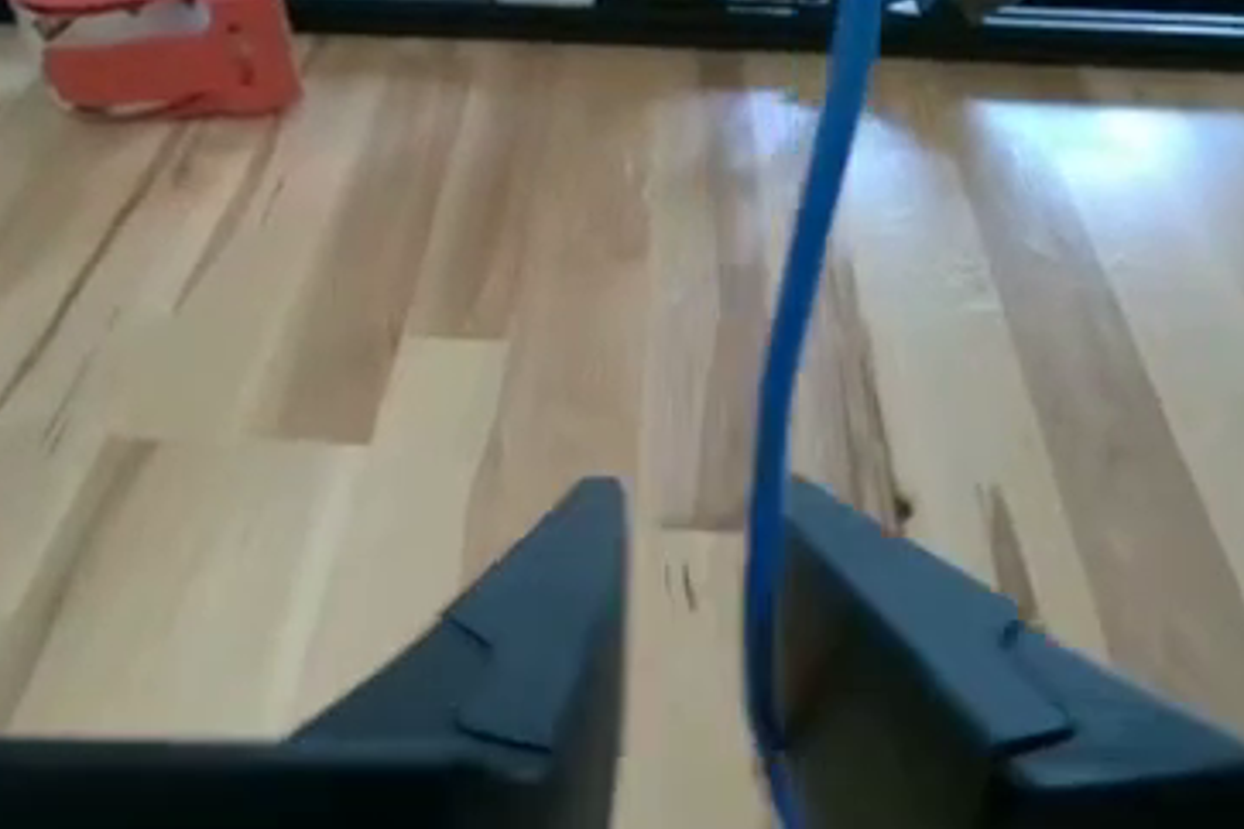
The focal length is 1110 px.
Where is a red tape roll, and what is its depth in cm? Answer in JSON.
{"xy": [152, 25], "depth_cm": 49.1}
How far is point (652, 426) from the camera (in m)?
0.370
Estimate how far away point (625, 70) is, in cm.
55.5
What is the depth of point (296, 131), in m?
0.511
